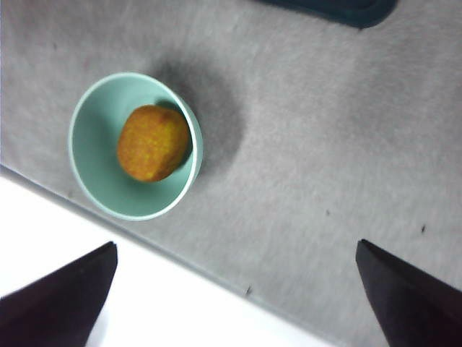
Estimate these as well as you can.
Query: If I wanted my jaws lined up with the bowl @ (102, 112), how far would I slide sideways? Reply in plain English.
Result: Approximately 12.2 cm to the left.
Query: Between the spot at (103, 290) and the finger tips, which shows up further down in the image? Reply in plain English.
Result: In the image, the spot at (103, 290) appears further down.
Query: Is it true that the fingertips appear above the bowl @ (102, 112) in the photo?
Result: No.
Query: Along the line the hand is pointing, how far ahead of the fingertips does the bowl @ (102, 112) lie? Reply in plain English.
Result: Looks like 19.0 cm.
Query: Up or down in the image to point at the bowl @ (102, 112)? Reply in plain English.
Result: Shift up.
